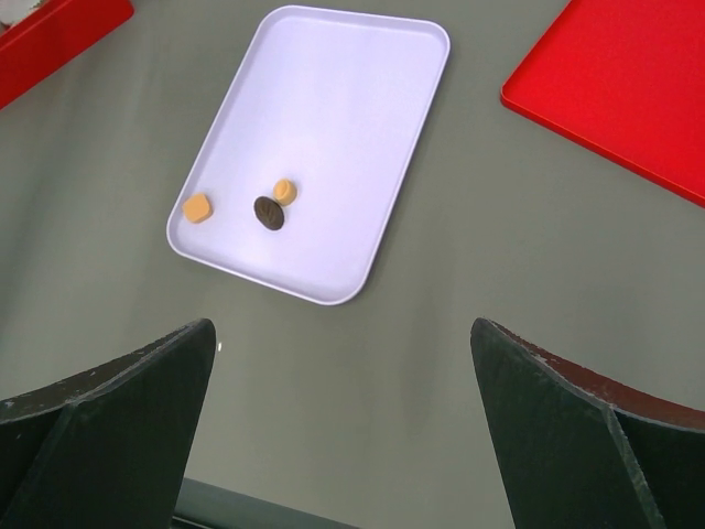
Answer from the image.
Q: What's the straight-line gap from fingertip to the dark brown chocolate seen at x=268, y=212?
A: about 287 mm
